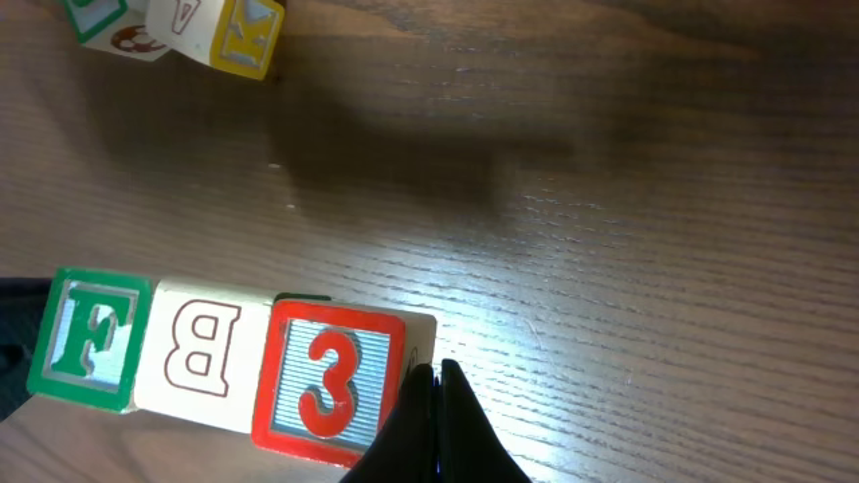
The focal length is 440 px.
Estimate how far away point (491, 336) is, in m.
0.165
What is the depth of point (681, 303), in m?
0.142
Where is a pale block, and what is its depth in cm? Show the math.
Position in the image: (204, 344)
Endpoints: (190, 419), (216, 285)
Span in the image = √((216 − 190)² + (419 − 285)²) = 136 px
Real span ≈ 2.9 cm
Depth = focal length × real span ÷ span in the image = 440 × 2.9 ÷ 136 = 9.4 cm
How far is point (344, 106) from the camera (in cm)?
16.8
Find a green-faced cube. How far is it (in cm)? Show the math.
Position in the image: (99, 301)
Endpoints: (77, 402), (103, 272)
Span in the image = √((103 − 77)² + (402 − 272)²) = 133 px
Real span ≈ 3.0 cm
Depth = focal length × real span ÷ span in the image = 440 × 3.0 ÷ 133 = 9.9 cm
